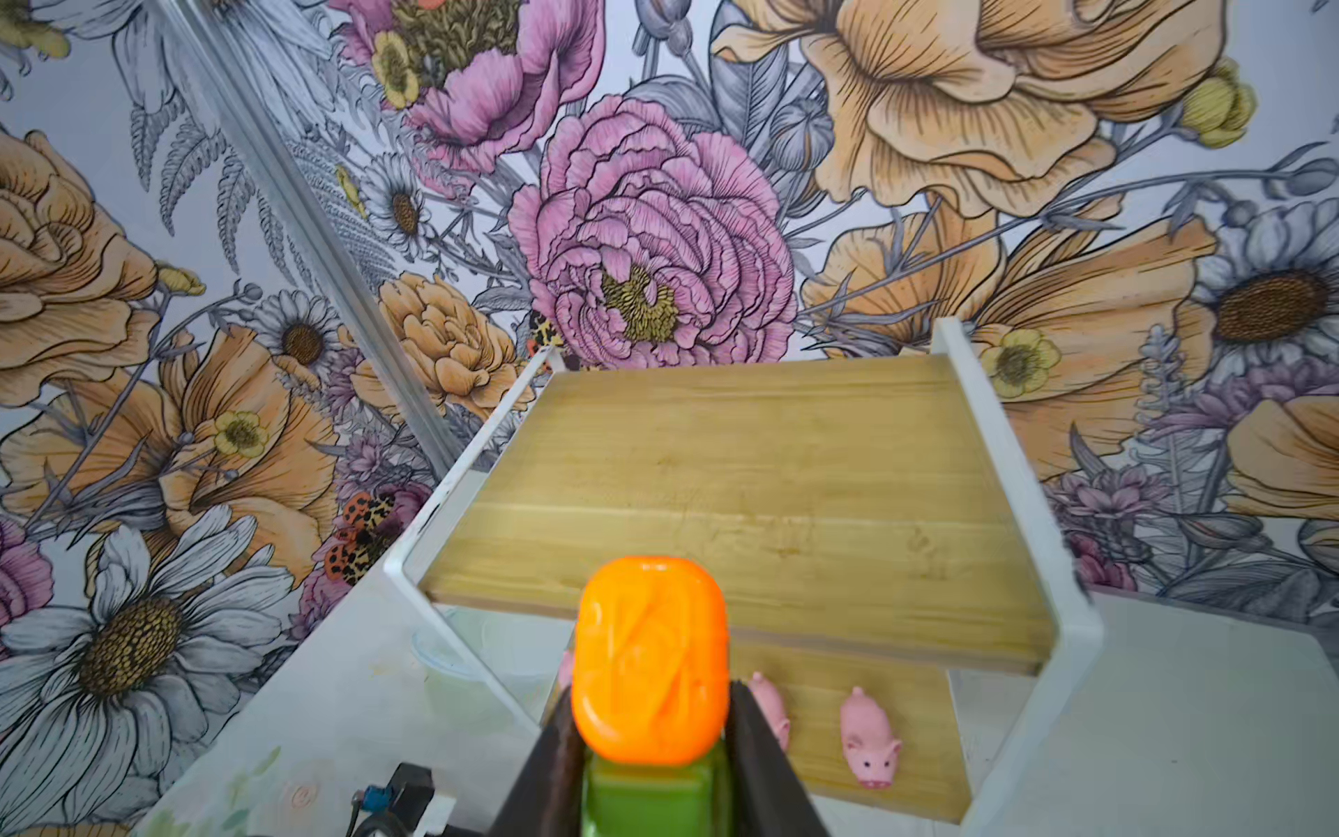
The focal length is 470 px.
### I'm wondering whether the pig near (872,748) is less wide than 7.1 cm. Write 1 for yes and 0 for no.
1

